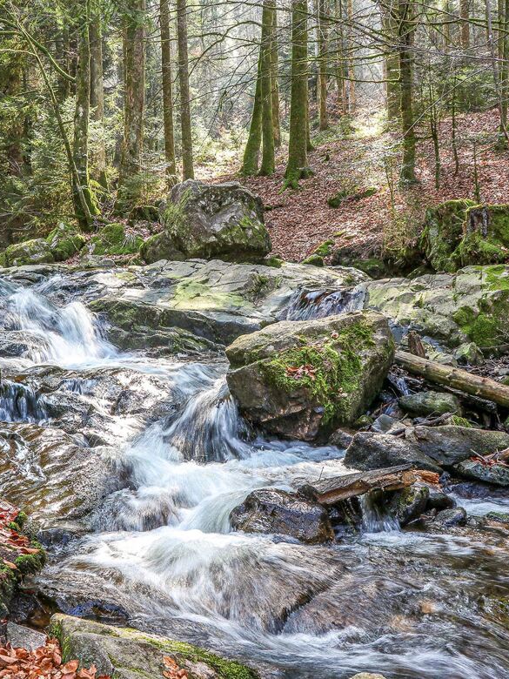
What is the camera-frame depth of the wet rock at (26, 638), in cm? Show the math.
Edges: (6, 630), (46, 643)
Physical size across the line of sight: about 27.8 cm
Size in pixels = sqrt((46 - 6)^2 + (643 - 630)^2) = 42 px
Focal length: about 570 px
Depth = focal length * physical size / size in pixels = 570 * 27.8 / 42 = 377.3 cm
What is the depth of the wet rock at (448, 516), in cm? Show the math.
Edges: (434, 518), (467, 515)
Physical size across the line of sight: about 35.0 cm
Size in pixels = sqrt((467 - 434)^2 + (518 - 515)^2) = 33 px
Depth = focal length * physical size / size in pixels = 570 * 35.0 / 33 = 604.5 cm
